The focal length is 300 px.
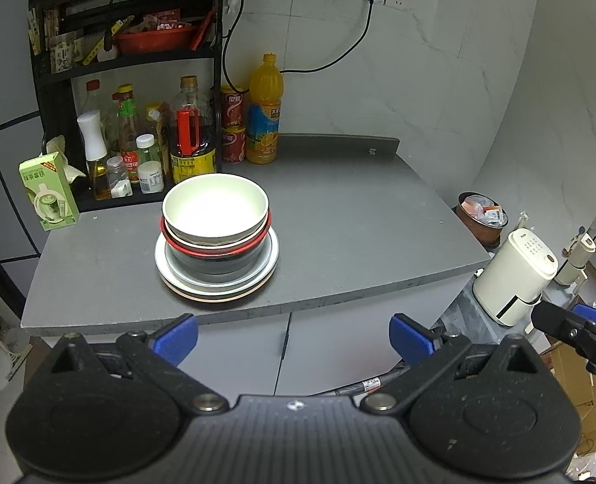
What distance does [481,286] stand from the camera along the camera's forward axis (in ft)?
2.579

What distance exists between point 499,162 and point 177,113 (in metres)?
1.223

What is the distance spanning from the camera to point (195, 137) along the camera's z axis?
52.6cm

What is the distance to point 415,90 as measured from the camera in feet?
2.542

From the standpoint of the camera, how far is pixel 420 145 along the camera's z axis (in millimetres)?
940

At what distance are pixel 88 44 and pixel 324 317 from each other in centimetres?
77.0

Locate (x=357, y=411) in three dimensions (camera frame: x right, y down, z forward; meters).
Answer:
(0.013, 0.037, 0.055)

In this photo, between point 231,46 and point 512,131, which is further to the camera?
point 512,131

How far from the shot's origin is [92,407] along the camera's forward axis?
1.84 inches

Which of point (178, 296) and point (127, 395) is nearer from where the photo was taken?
point (127, 395)

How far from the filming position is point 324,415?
5.4cm

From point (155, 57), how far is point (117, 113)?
0.164 metres

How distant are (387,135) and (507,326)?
731 millimetres

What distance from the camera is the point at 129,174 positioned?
55.5cm

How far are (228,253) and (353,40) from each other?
0.646m

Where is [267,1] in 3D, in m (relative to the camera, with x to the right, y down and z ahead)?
(-0.067, -0.555, 0.504)

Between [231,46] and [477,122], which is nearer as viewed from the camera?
[231,46]

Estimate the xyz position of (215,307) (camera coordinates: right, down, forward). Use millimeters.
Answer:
(-122, 98, 417)

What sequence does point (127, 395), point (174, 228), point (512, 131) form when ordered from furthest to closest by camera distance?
point (512, 131)
point (174, 228)
point (127, 395)

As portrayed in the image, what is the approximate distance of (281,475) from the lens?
3.8 centimetres

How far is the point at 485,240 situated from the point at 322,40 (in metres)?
0.878

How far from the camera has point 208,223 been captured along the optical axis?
0.418 metres

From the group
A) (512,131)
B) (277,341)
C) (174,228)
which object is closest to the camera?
(174,228)
